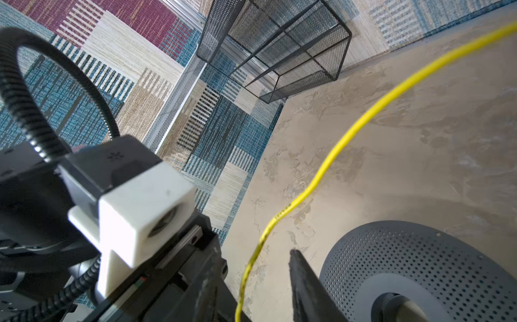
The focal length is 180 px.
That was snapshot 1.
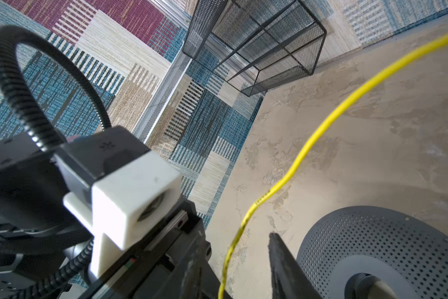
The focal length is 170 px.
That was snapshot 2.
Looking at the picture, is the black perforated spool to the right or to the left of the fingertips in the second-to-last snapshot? Right.
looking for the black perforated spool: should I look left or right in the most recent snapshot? Right.
